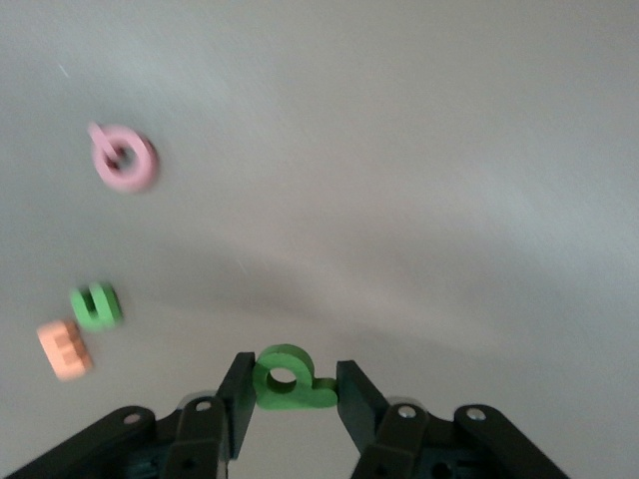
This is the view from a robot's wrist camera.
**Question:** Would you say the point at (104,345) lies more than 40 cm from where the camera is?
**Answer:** No

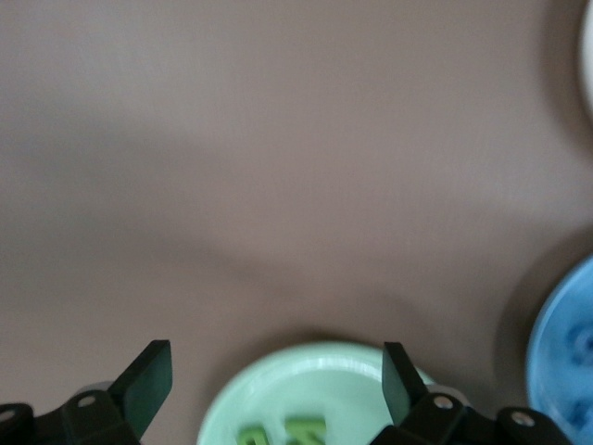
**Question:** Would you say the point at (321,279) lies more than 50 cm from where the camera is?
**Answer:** No

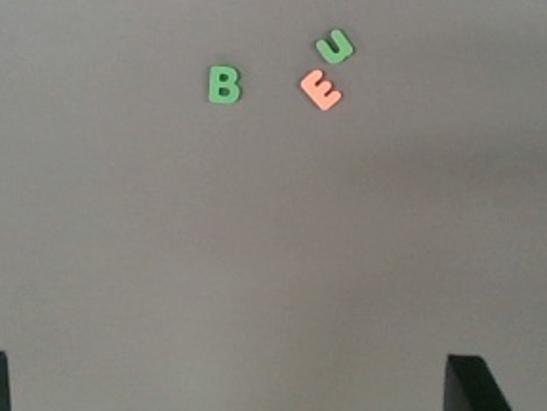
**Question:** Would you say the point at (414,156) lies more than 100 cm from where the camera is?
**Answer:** No

